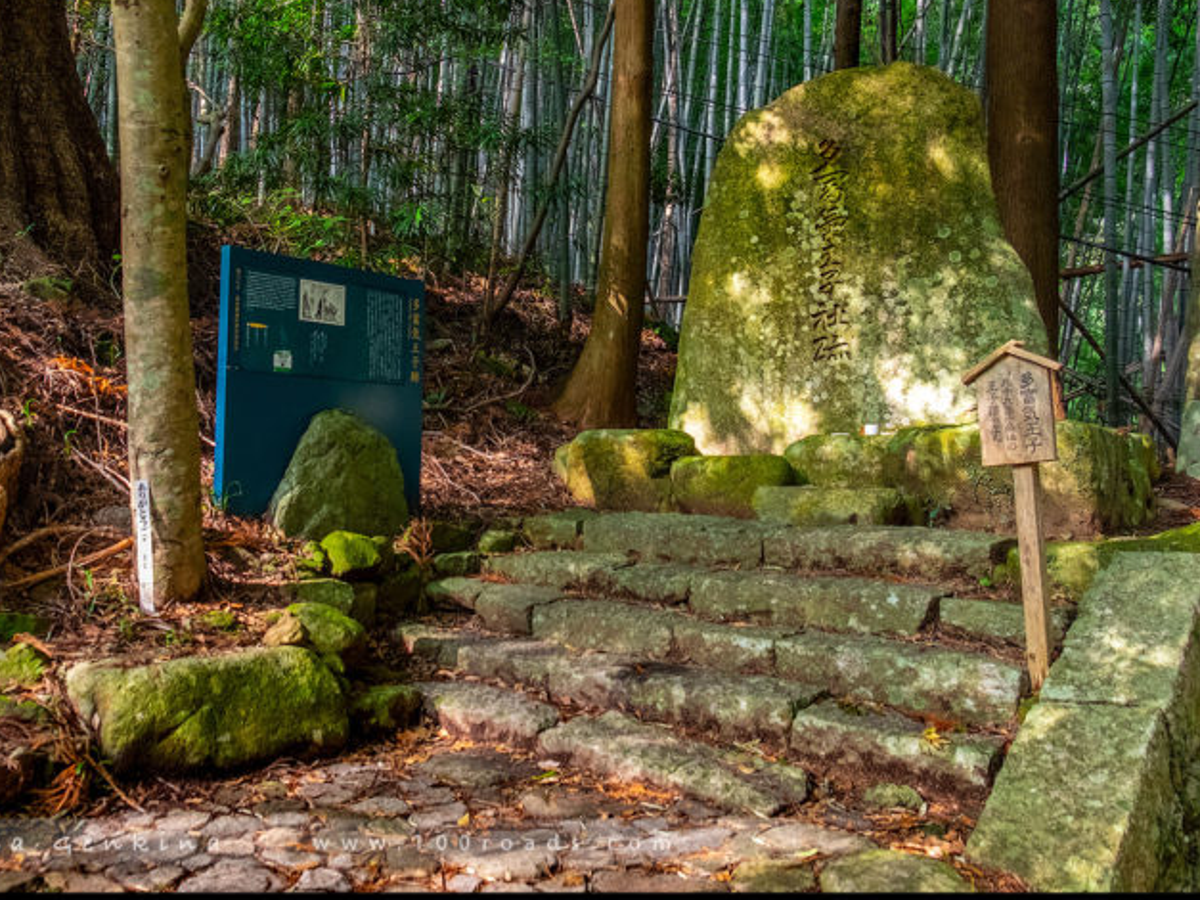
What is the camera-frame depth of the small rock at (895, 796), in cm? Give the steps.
Edges: (863, 793), (926, 805)
Physical size across the view ~ 17.0 cm
Apparent size = sqrt((926 - 863)**2 + (805 - 793)**2) = 64 px
Focal length ~ 920 px
Depth = focal length * physical size / apparent size = 920 * 17.0 / 64 = 244.4 cm
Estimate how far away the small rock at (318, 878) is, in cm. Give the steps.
Edges: (293, 885), (353, 886)
Physical size across the view ~ 13.6 cm
Apparent size = sqrt((353 - 293)**2 + (886 - 885)**2) = 60 px
Depth = focal length * physical size / apparent size = 920 * 13.6 / 60 = 208.5 cm
